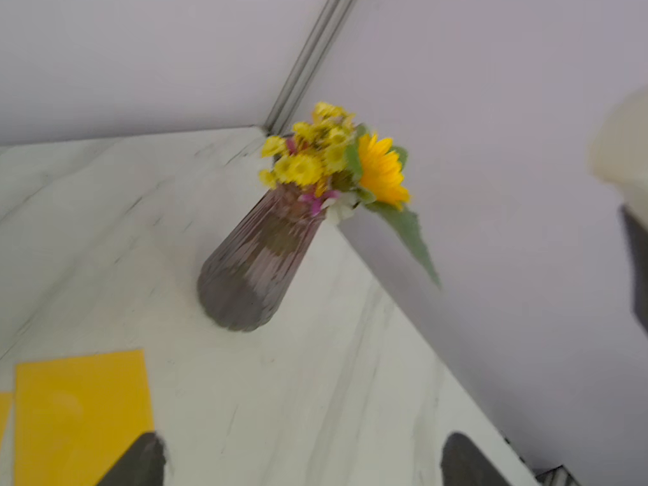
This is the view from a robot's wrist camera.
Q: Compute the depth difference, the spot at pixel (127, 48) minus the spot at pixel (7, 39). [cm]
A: 9.8 cm
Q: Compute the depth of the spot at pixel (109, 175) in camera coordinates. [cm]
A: 55.2 cm
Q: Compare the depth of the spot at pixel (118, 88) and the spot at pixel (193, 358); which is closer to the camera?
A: The spot at pixel (193, 358)
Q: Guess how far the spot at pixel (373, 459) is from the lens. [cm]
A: 51.4 cm
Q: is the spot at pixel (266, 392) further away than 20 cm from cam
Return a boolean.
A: True
